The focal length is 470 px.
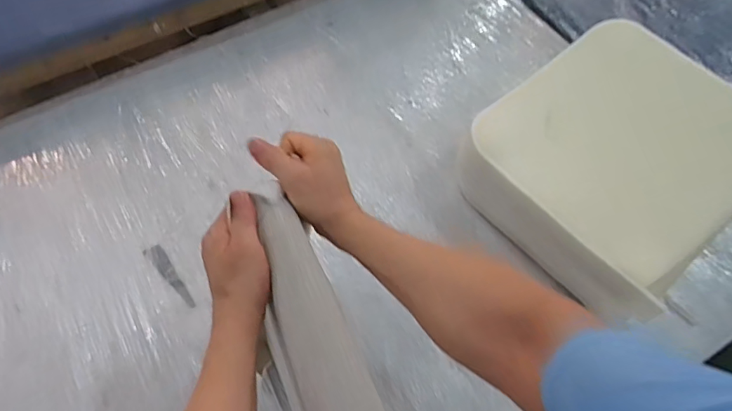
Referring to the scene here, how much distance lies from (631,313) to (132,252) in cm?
89.8

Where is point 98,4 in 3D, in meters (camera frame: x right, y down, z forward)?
(-0.613, -0.460, 1.081)

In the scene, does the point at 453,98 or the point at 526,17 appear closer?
the point at 453,98

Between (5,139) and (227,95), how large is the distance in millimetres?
510

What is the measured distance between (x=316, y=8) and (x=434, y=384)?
1021 mm

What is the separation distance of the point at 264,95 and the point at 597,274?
0.795 m

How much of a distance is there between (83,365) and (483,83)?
1016 mm

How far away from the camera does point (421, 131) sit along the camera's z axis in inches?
41.94

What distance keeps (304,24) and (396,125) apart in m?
0.430

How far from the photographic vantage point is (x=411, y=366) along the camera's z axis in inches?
32.52

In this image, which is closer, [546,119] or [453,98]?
[546,119]

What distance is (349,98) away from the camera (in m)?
1.115

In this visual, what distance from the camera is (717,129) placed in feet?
2.851

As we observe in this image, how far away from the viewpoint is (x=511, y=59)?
46.12 inches

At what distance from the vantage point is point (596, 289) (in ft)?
2.606

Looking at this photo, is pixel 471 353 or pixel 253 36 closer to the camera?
pixel 471 353

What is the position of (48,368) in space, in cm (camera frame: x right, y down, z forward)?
(-56.1, 28.8, 80.7)

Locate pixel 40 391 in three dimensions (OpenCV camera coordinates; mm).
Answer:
(-563, 322, 788)

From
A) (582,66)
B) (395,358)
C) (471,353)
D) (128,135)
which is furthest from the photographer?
(128,135)

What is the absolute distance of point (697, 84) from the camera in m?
0.886

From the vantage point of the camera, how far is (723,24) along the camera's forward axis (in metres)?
1.241

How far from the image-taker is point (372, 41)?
1.226m

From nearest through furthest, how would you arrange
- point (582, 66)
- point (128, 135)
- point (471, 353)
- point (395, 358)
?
point (471, 353) < point (395, 358) < point (582, 66) < point (128, 135)
